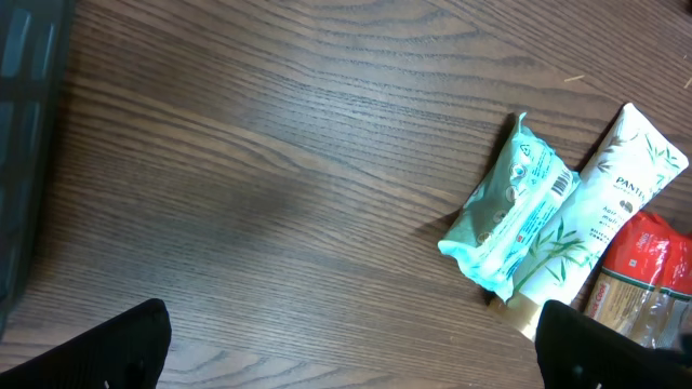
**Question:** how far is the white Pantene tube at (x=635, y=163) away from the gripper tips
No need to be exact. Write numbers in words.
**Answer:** Thirty-one centimetres

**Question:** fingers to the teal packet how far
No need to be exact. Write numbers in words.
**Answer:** Twenty centimetres

